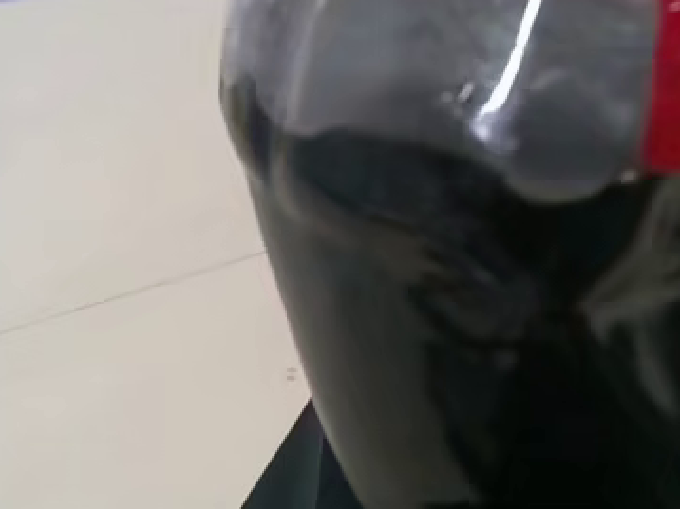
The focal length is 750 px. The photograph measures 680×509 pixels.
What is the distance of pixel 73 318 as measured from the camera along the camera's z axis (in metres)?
0.263

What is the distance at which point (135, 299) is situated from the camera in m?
0.268

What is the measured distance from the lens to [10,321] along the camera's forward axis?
26.6 cm

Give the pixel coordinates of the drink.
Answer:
(561, 388)

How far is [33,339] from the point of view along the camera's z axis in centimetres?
25.7

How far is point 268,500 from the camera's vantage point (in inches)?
2.71
